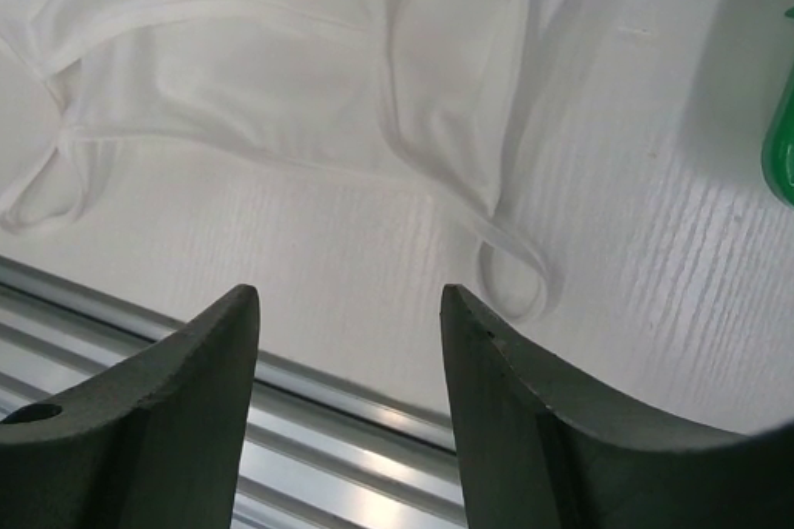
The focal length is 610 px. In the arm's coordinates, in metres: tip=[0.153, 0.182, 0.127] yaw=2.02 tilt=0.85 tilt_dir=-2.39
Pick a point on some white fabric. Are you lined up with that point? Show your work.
White fabric: pixel (321, 3)
Where the gripper would land if lowered straight down: (442, 241)
Error right in the picture ~ -0.049 m
Error up in the picture ~ 0.100 m
Picture right, in the arm's axes = (cos(yaw), sin(yaw)) = (cos(2.02), sin(2.02)) = (-0.434, 0.901)
Picture up, in the arm's axes = (-sin(yaw), cos(yaw)) = (-0.901, -0.434)
Move = error right * picture right + error up * picture up = -0.049 * (-0.434, 0.901) + 0.100 * (-0.901, -0.434) = (-0.069, -0.088) m
Target = tip + move = (0.153, 0.182) + (-0.069, -0.088) = (0.084, 0.094) m
Distance to move = sqrt((-0.069)**2 + (-0.088)**2) = 0.112 m
Lined up (within 0.02 m)? 0.112 >= 0.02, so no
